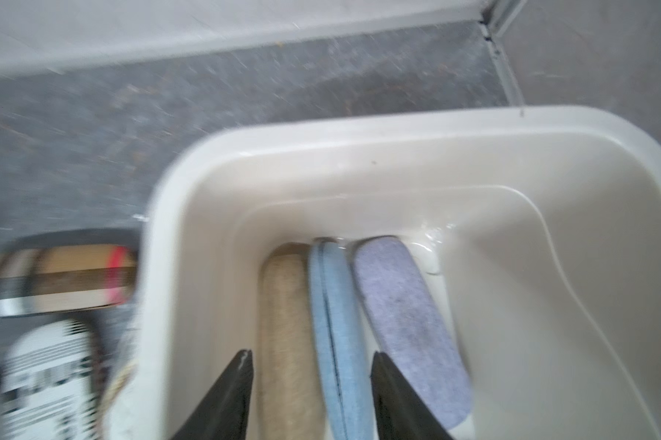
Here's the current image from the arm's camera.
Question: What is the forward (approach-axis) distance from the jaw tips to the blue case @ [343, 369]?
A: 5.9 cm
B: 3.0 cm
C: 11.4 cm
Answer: A

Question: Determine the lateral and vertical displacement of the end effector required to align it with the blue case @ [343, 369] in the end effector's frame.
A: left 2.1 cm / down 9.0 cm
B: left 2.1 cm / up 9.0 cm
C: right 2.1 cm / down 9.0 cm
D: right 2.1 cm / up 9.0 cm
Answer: C

